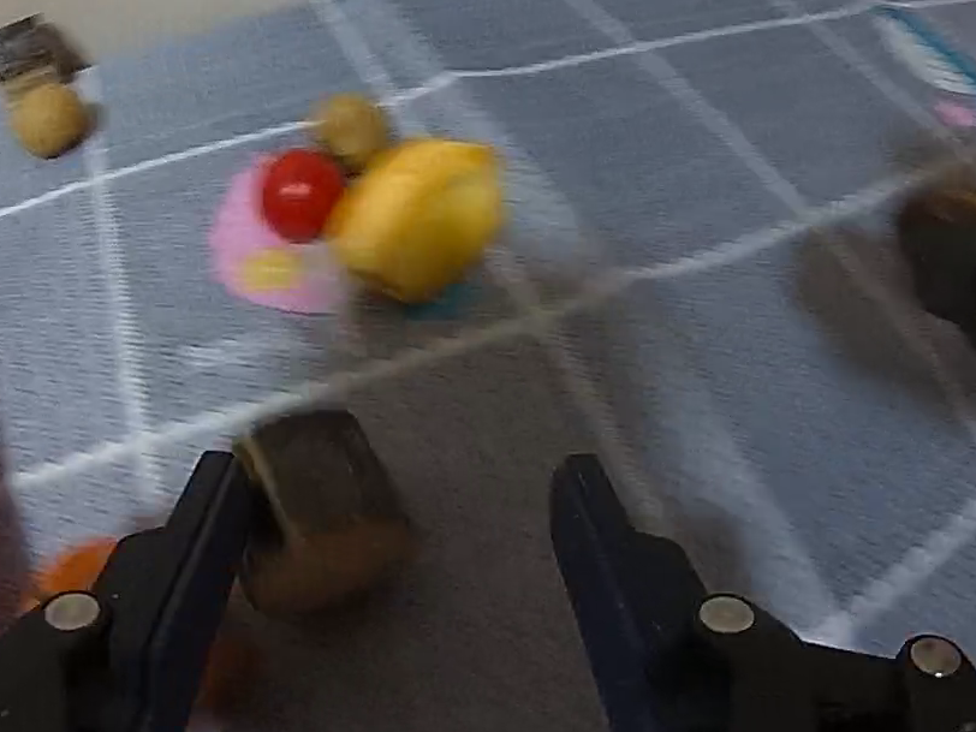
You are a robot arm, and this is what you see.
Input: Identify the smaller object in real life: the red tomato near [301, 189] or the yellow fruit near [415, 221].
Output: The red tomato
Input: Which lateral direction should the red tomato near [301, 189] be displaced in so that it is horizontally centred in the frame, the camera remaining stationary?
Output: Right
